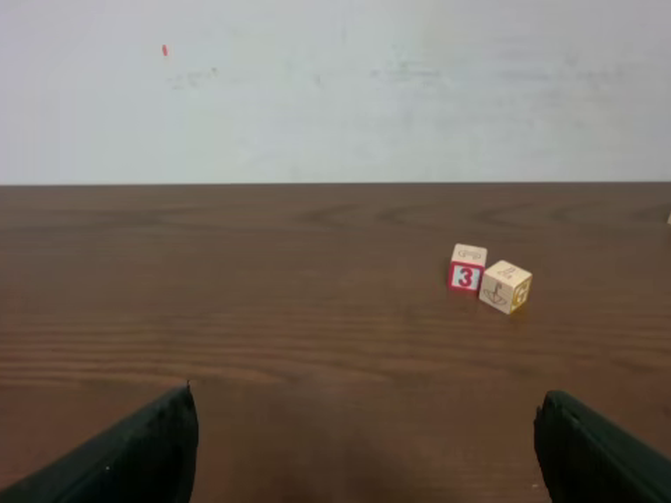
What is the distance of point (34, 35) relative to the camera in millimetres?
545

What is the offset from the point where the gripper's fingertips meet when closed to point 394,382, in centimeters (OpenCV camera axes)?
(3.6, 5.8, 22.1)

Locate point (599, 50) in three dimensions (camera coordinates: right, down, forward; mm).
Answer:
(316, -240, 517)

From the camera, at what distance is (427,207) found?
55.4 cm

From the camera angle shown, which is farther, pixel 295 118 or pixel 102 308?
pixel 295 118

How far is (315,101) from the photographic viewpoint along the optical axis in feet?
1.853

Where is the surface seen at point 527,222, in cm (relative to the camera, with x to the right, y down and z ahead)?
(22.5, -3.3, 51.4)

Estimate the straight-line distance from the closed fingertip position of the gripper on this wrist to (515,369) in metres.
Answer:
0.264

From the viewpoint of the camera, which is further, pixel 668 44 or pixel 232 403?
pixel 668 44

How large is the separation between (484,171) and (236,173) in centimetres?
33.4

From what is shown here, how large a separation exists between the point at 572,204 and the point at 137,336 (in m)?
0.505

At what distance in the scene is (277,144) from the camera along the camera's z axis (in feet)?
1.959

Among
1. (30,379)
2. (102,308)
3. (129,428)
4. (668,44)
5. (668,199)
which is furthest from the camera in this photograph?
(668,199)

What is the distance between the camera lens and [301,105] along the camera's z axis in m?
0.569

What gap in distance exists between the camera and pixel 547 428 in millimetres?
87

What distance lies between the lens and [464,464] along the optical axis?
0.260 metres

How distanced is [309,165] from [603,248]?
1.207 feet

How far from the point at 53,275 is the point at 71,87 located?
26.0 cm

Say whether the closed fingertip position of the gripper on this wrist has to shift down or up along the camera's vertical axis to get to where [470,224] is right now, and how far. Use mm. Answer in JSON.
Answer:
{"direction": "up", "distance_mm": 65}

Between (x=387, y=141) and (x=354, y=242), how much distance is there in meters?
0.172

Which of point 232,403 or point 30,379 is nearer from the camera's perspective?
point 232,403

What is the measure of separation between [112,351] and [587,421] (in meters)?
0.357

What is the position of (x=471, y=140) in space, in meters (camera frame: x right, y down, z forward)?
(0.178, -0.145, 0.580)

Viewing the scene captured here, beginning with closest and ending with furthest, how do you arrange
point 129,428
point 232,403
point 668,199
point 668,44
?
point 129,428, point 232,403, point 668,44, point 668,199

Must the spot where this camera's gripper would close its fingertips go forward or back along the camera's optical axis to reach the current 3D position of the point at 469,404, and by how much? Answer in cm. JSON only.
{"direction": "forward", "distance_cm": 20.1}

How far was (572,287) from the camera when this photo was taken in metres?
0.403

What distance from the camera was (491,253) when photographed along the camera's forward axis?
0.459 metres
